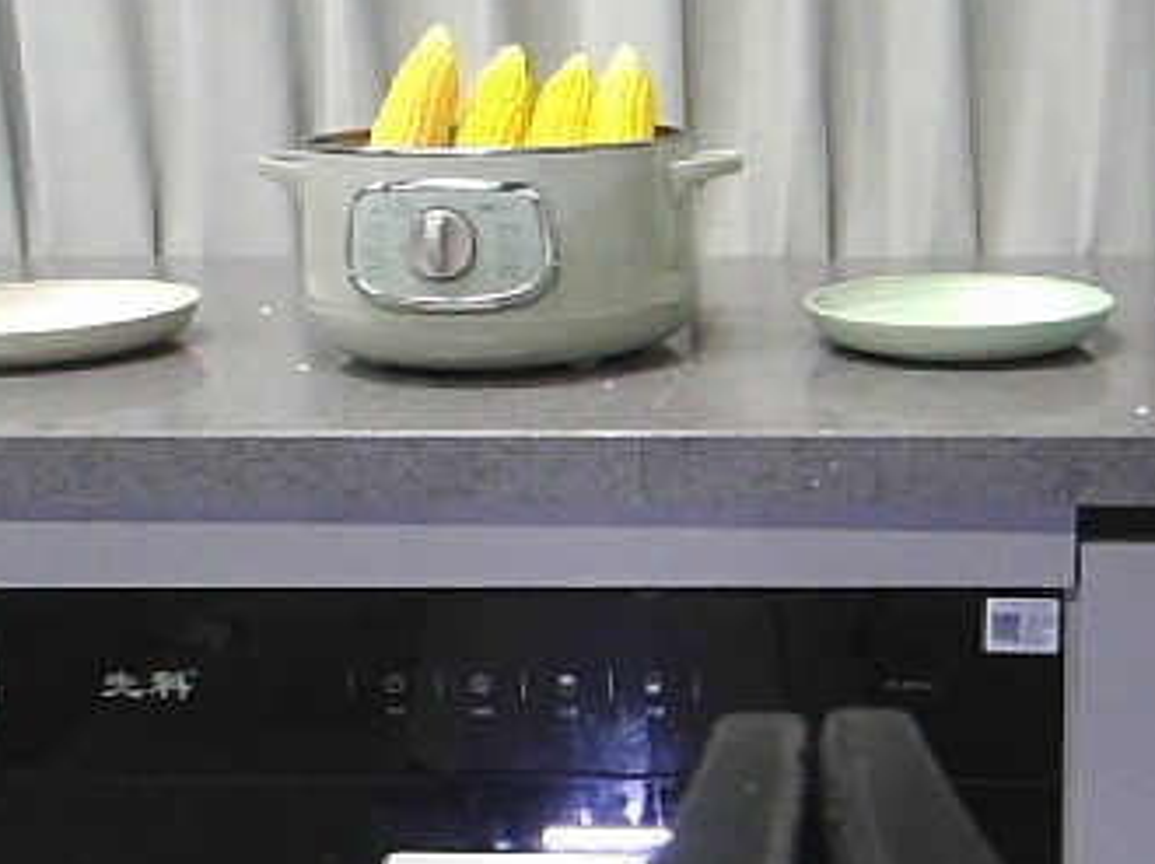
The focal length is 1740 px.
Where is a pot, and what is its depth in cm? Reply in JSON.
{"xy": [449, 253], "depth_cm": 95.8}
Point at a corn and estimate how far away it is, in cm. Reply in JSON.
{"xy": [425, 85], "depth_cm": 111.4}
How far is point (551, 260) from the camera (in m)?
0.976
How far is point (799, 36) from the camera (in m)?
1.435
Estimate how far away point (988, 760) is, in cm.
93.3
